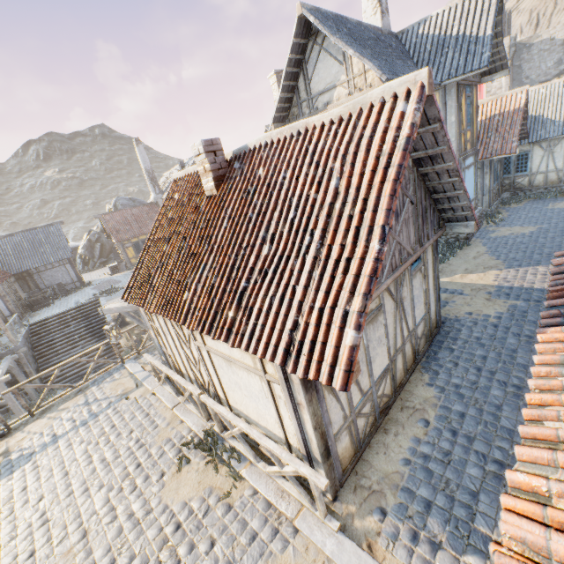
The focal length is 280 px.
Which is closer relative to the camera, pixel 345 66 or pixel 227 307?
pixel 227 307

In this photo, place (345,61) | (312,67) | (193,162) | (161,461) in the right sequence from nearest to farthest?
(161,461), (345,61), (312,67), (193,162)

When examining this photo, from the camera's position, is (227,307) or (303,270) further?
(227,307)

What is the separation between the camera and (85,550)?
502cm

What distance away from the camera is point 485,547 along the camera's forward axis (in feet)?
12.5

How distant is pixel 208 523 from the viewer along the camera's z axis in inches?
195

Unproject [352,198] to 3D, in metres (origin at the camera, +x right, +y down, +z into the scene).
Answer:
(0.97, -1.16, 3.91)

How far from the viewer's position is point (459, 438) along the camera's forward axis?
5.25 metres

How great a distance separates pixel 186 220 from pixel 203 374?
396 cm

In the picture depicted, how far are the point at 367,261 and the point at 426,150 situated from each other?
119 inches

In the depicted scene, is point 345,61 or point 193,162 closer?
point 345,61

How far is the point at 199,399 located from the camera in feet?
21.8

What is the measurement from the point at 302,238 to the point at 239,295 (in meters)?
1.44

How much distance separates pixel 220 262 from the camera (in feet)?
18.1

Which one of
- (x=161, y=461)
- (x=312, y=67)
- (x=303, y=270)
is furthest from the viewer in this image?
(x=312, y=67)

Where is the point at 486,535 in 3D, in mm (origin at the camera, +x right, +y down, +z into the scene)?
(2847, 3536, 3936)

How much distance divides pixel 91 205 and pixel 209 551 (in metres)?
93.7

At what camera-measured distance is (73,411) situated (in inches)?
349

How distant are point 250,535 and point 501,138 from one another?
20.3m

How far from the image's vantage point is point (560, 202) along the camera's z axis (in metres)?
16.1

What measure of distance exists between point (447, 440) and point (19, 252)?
32.0 m

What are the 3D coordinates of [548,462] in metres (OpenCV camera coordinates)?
(1.74, 1.17, 1.84)

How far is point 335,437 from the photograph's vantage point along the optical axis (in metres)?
4.68
